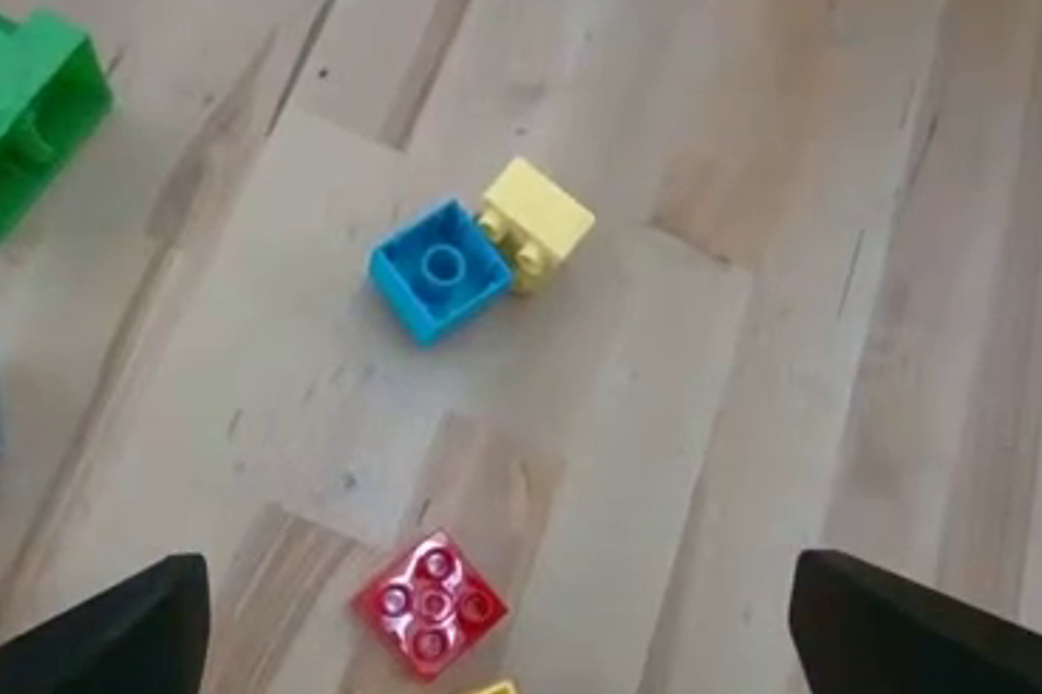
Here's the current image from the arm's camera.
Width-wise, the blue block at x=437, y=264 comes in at 4 cm.
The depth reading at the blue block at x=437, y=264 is 29 cm.
